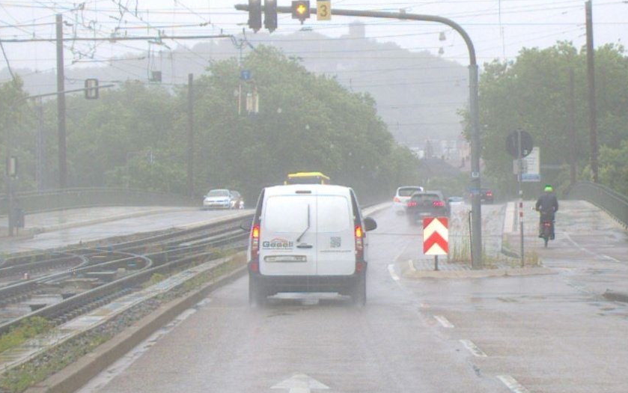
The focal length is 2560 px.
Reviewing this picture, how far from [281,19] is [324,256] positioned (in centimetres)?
1759

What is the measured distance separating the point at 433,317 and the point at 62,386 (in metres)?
33.7

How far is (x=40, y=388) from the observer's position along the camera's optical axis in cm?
1862

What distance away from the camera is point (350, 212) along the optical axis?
121ft

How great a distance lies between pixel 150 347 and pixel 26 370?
19.8ft

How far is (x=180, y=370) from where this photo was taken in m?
22.7

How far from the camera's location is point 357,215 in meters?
36.9

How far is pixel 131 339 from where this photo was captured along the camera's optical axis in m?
25.4

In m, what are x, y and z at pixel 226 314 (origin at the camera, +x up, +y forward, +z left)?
(-1.51, 32.94, 1.12)

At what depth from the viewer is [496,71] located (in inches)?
2125

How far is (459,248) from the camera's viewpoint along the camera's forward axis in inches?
2053

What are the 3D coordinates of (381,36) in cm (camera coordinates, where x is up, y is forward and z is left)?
(323, 5208, -136)

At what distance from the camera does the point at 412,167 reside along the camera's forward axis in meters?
52.2

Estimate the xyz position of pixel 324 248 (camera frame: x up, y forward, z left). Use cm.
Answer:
(-74, 3686, -15)

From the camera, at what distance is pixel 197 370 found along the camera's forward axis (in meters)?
22.8
